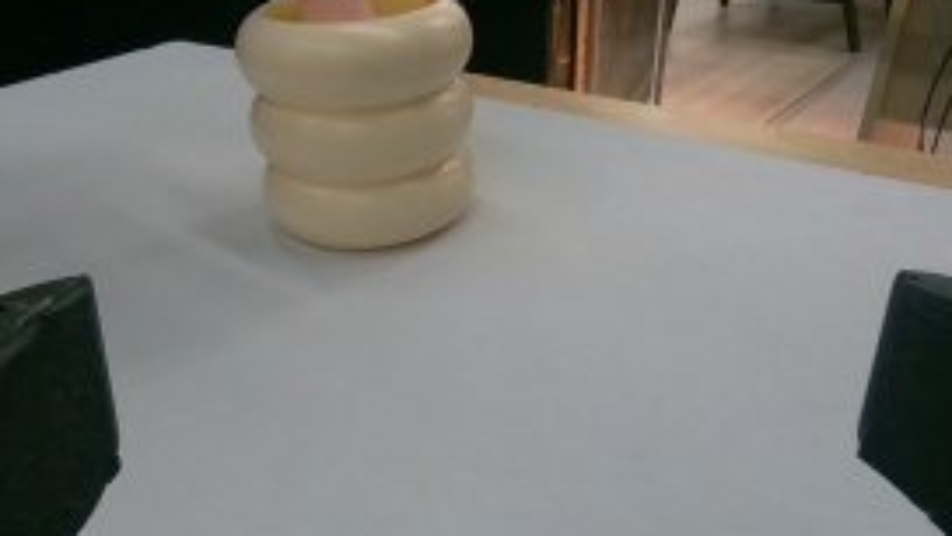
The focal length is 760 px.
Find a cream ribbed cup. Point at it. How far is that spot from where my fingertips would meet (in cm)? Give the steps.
Where the fingertips would meet: at (492, 359), depth ≈ 11.2 cm
Cream ribbed cup: at (365, 110), depth ≈ 31.3 cm
Forward = object depth − fingertip depth = 31.3 − 11.2 = 20.1 cm
Right of the fingertips ≈ -3.6 cm
Down from the fingertips ≈ -9.0 cm
Total distance = √(forward² + right² + down²) = √(20.1² + (-3.6)² + (-9.0)²) = 22.3 cm
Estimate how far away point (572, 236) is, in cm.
35.0
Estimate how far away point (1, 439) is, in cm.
6.9
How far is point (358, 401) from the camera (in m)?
0.259
